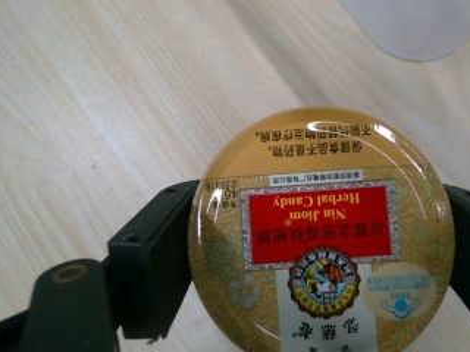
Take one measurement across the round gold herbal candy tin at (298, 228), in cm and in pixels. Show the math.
True size ~ 6.2 cm
Edges: (190, 228), (453, 228)
Size in pixels = 453 - 190 = 263 px
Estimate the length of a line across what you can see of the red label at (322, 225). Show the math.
True size ~ 3.2 cm
Edges: (249, 230), (389, 221)
Size in pixels = sqrt((389 - 249)**2 + (230 - 221)**2) = 140 px
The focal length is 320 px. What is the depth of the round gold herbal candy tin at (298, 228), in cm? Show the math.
Depth = focal length * true size / size in pixels = 320 * 6.2 / 263 = 7.5 cm
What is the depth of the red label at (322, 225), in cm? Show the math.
Depth = focal length * true size / size in pixels = 320 * 3.2 / 140 = 7.3 cm
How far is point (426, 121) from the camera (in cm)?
15.1
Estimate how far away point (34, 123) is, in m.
0.151
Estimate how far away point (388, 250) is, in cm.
7.3
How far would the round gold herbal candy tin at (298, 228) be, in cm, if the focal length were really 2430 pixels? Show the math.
Depth = focal length * true size / size in pixels = 2430 * 6.2 / 263 = 57.3 cm
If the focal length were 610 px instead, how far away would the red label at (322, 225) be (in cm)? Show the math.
Depth = focal length * true size / size in pixels = 610 * 3.2 / 140 = 13.9 cm
